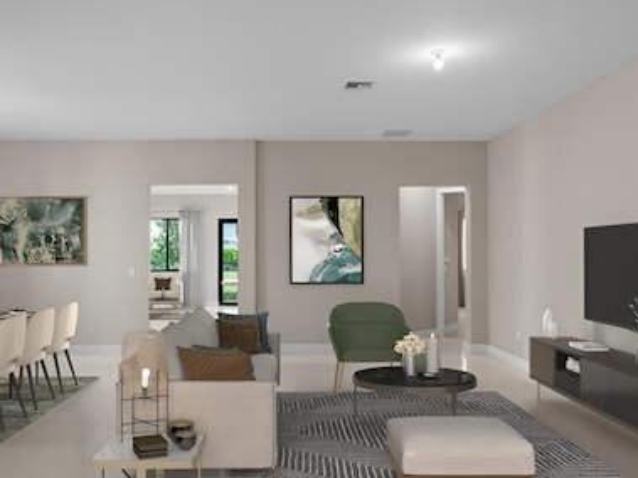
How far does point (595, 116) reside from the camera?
6421mm

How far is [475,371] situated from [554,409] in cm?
207

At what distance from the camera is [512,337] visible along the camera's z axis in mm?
8590

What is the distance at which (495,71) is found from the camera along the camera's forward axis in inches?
242

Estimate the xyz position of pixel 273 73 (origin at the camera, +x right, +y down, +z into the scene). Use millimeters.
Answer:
(-405, -1459, 6117)

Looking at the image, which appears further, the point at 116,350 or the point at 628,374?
the point at 116,350

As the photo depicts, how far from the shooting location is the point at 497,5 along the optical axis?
181 inches

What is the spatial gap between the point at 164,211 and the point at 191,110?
918 cm

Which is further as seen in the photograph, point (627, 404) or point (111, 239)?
point (111, 239)

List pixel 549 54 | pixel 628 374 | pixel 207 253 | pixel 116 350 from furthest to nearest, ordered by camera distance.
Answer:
pixel 207 253 > pixel 116 350 > pixel 549 54 > pixel 628 374

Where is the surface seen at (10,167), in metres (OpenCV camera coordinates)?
(-4.18, -0.97, 9.21)

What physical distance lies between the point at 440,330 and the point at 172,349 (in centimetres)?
831

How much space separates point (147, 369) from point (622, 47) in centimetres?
431

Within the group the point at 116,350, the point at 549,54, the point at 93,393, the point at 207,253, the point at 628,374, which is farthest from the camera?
the point at 207,253

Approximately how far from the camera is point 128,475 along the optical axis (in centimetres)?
415

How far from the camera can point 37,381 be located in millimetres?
7184

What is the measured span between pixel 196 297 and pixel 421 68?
36.5 ft

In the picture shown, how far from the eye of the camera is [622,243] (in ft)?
18.7

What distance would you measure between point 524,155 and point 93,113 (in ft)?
16.4

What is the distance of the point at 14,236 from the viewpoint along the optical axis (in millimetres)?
9199

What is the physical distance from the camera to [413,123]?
8379 millimetres

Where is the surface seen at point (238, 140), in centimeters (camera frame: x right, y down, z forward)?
(-109, -132, 927)

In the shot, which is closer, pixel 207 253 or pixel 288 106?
pixel 288 106
